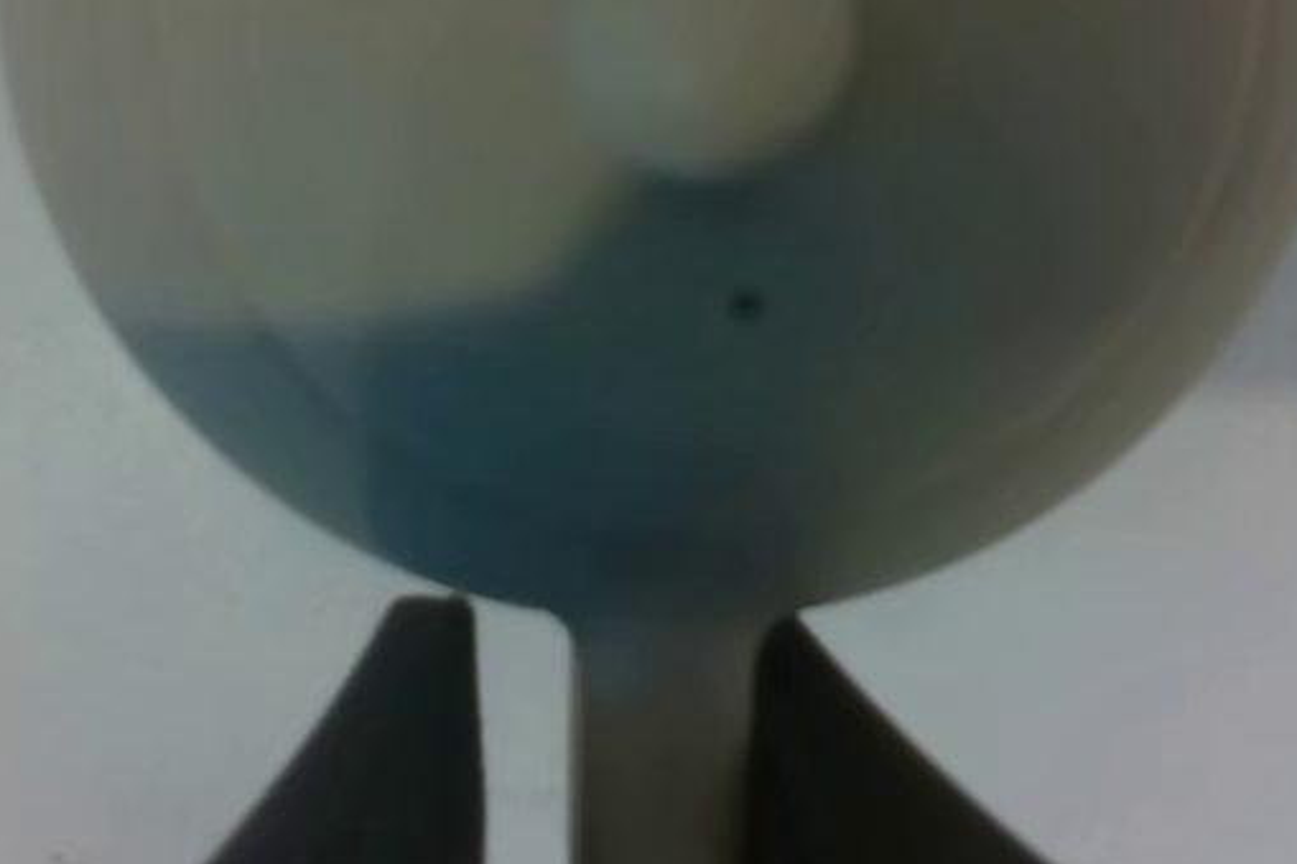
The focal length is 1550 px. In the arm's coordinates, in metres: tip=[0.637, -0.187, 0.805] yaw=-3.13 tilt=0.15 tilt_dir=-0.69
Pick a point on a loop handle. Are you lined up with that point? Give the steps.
Loop handle: at (663, 776)
Going straight down, the gripper lands at: (572, 443)
Offset right in the image: about 0.009 m
Offset up in the image: about 0.001 m
Image right, in the arm's axes = (cos(yaw), sin(yaw)) = (cos(-3.13), sin(-3.13)) = (-1.000, -0.012)
Image up, in the arm's axes = (-sin(yaw), cos(yaw)) = (0.012, -1.000)
Move = offset right * image right + offset up * image up = 0.009 * (-1.000, -0.012) + 0.001 * (0.012, -1.000) = (-0.009, -0.001) m
New position = tip + move = (0.637, -0.187) + (-0.009, -0.001) = (0.628, -0.188) m
Length of the move = sqrt((-0.009)^2 + (-0.001)^2) = 0.009 m
Lined up (within 0.02 m)? 0.009 < 0.02, so yes
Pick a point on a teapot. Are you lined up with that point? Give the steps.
Teapot: at (459, 36)
Going straight down, the gripper lands at: (572, 443)
Offset right in the image: about -0.013 m
Offset up in the image: about 0.041 m
Image right, in the arm's axes = (cos(yaw), sin(yaw)) = (cos(-3.13), sin(-3.13)) = (-1.000, -0.012)
Image up, in the arm's axes = (-sin(yaw), cos(yaw)) = (0.012, -1.000)
Move = offset right * image right + offset up * image up = -0.013 * (-1.000, -0.012) + 0.041 * (0.012, -1.000) = (0.013, -0.041) m
New position = tip + move = (0.637, -0.187) + (0.013, -0.041) = (0.650, -0.228) m
Length of the move = sqrt(0.013^2 + (-0.041)^2) = 0.043 m
Lined up (within 0.02 m)? 0.043 >= 0.02, so no
